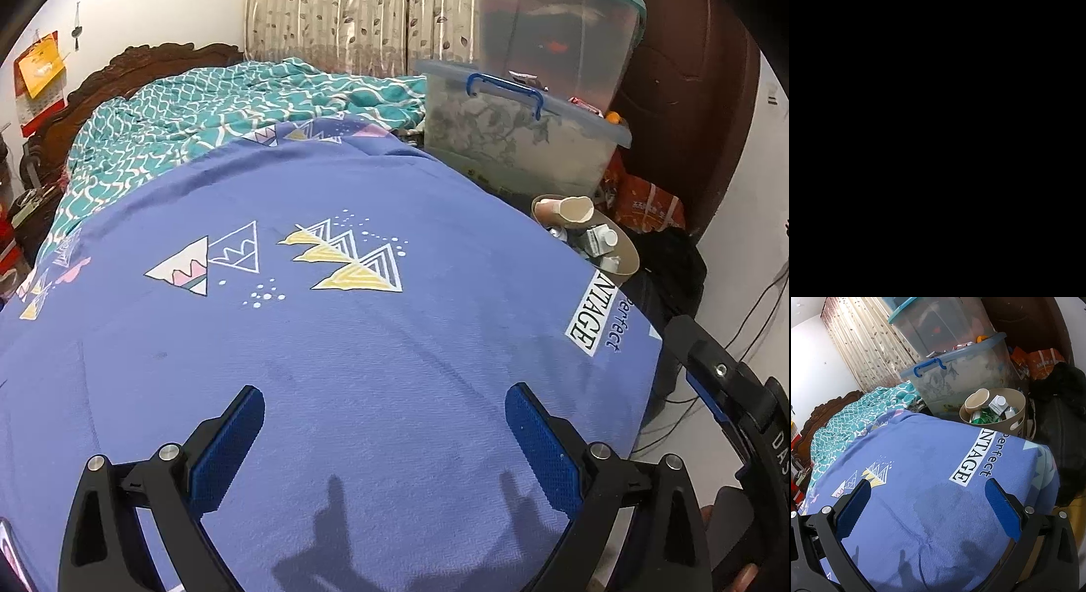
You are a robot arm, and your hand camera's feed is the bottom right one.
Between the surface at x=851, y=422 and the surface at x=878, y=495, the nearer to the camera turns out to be the surface at x=878, y=495.
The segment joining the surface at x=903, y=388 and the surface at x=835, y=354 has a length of 2204 millimeters.
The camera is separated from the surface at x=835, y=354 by 1671 millimeters.
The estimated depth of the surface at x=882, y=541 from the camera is 183 millimeters.
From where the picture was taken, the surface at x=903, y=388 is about 946 millimeters away.
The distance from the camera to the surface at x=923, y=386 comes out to 625 millimeters.
